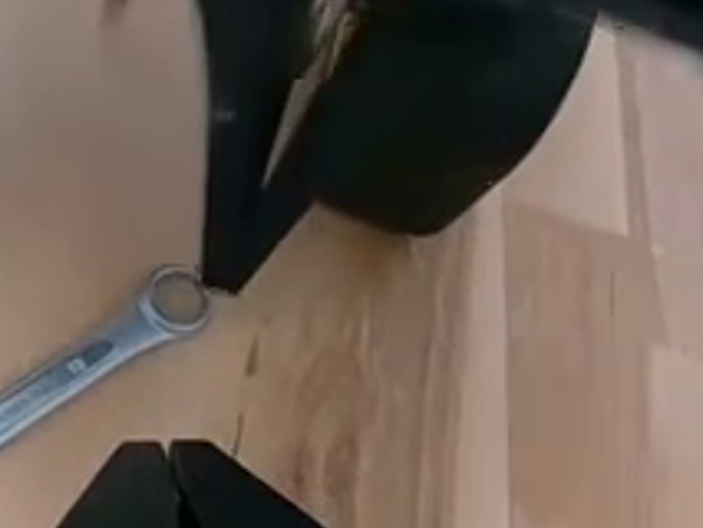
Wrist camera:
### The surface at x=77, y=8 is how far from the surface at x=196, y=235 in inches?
roughly 3 inches

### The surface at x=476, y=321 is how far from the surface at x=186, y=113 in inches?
roughly 4 inches

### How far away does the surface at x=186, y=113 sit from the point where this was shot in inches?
roughly 12 inches

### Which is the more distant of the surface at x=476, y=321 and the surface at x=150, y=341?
the surface at x=476, y=321

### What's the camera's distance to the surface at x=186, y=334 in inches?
roughly 11 inches

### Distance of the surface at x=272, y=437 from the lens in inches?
roughly 11 inches

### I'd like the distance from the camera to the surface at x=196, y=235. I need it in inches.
roughly 11 inches

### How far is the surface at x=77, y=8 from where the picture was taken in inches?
roughly 12 inches

